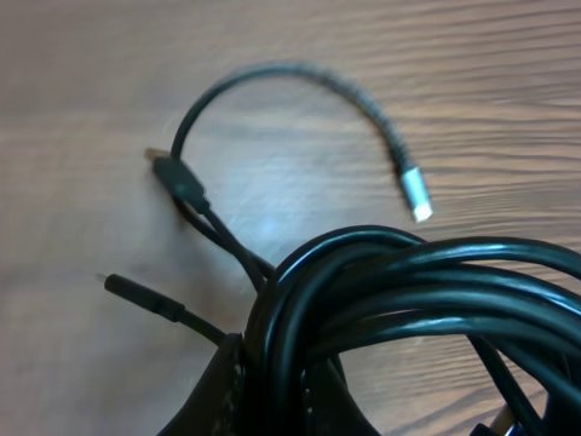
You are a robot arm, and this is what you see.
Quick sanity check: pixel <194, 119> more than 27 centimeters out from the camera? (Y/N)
N.
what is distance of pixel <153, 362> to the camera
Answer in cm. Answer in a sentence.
Pixel <153, 362> sits 18.5 centimeters from the camera.
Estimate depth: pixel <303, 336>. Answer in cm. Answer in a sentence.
Pixel <303, 336> appears at a camera distance of 8.4 centimeters.
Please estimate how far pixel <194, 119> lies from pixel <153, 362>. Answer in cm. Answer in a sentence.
The straight-line distance between pixel <194, 119> and pixel <153, 362> is 12.4 centimeters.
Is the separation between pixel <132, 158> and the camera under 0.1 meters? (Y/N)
N.
